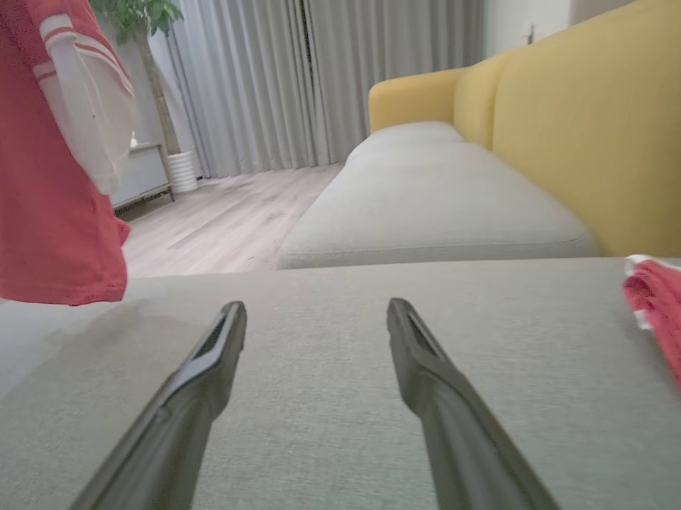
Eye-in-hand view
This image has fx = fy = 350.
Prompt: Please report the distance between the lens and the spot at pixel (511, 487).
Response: 2.2 inches

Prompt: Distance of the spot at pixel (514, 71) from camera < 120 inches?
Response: yep

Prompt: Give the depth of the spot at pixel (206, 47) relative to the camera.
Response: 138.7 inches

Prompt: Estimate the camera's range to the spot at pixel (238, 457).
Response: 7.9 inches

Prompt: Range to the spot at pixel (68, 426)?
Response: 9.3 inches

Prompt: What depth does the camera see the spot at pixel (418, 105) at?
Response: 104.1 inches

